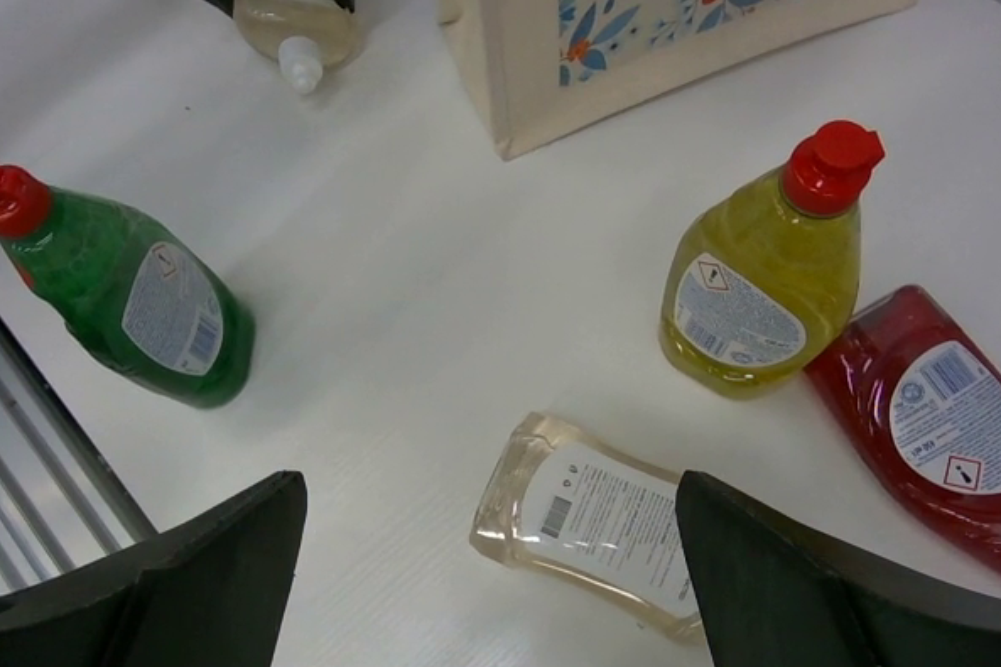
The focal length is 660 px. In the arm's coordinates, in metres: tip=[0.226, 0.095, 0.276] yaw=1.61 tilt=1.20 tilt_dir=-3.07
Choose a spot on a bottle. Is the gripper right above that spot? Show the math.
Bottle: pixel (139, 301)
Spot straight below the gripper: (527, 571)
Offset right in the picture ≈ -0.199 m
Offset up in the picture ≈ 0.134 m
Picture right, in the arm's axes = (cos(yaw), sin(yaw)) = (cos(1.61), sin(1.61)) = (-0.039, 0.999)
Picture up, in the arm's axes = (-sin(yaw), cos(yaw)) = (-0.999, -0.039)
Move = offset right × picture right + offset up × picture up = -0.199 × (-0.039, 0.999) + 0.134 × (-0.999, -0.039) = (-0.126, -0.204) m
Goal = tip + move = (0.226, 0.095) + (-0.126, -0.204) = (0.100, -0.109) m
Length of the move = √((-0.126)² + (-0.204)²) = 0.240 m
Lined up (within 0.02 m)? 0.240 ≥ 0.02, so no
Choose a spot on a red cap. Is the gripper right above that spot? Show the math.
Red cap: pixel (829, 168)
Spot straight below the gripper: (527, 571)
Offset right in the picture ≈ 0.120 m
Offset up in the picture ≈ 0.127 m
Picture right, in the arm's axes = (cos(yaw), sin(yaw)) = (cos(1.61), sin(1.61)) = (-0.039, 0.999)
Picture up, in the arm's axes = (-sin(yaw), cos(yaw)) = (-0.999, -0.039)
Move = offset right × picture right + offset up × picture up = 0.120 × (-0.039, 0.999) + 0.127 × (-0.999, -0.039) = (-0.132, 0.115) m
Goal = tip + move = (0.226, 0.095) + (-0.132, 0.115) = (0.094, 0.210) m
Length of the move = √((-0.132)² + 0.115²) = 0.175 m
Lined up (within 0.02 m)? 0.175 ≥ 0.02, so no
